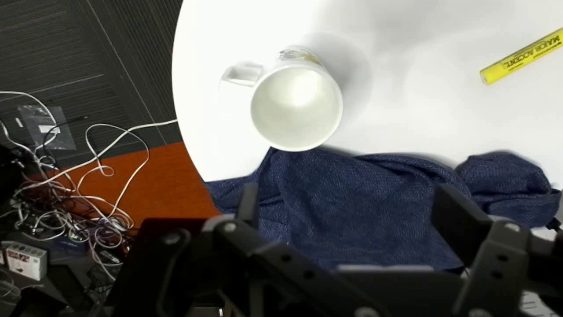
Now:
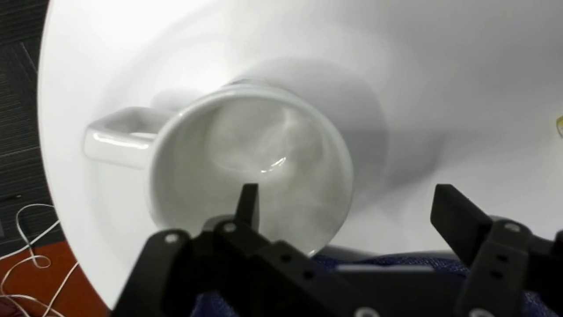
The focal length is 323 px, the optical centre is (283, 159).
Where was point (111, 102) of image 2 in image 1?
[210, 56]
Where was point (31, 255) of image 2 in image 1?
[99, 165]
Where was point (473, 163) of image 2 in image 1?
[423, 92]
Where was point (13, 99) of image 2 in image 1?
[74, 34]
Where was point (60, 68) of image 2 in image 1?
[183, 37]
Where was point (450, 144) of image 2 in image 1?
[408, 81]
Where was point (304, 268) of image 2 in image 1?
on the gripper
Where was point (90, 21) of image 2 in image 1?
[201, 11]
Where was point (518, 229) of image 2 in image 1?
on the gripper
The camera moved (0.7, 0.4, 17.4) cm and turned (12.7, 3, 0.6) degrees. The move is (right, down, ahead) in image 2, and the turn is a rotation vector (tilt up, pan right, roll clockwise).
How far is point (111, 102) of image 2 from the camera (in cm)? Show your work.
In image 1: (210, 56)
Lens distortion: small
With the camera's turn undone = (210, 56) rotated by (-12.7, -3, -0.6) degrees = (195, 131)
Parallax in x = 195 − 111 = 84 px
Pixels from centre = 195 − 283 = -88 px
Depth = (focal length × move right − pixels from centre × move ahead) ÷ parallax = (323 × 0.7 − (-88) × 17.4) ÷ 84 = (226.1 − (-1531.2)) ÷ 84 = 1757.3 ÷ 84 = 20.9 cm
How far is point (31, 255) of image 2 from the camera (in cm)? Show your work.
In image 1: (99, 165)
Lens distortion: small
With the camera's turn undone = (99, 165) rotated by (-12.7, -3, -0.6) degrees = (70, 242)
Parallax in x = 70 − 31 = 39 px
Pixels from centre = 70 − 283 = -213 px
Depth = (focal length × move right − pixels from centre × move ahead) ÷ parallax = (323 × 0.7 − (-213) × 17.4) ÷ 39 = (226.1 − (-3706.2)) ÷ 39 = 3932.3 ÷ 39 = 100.8 cm
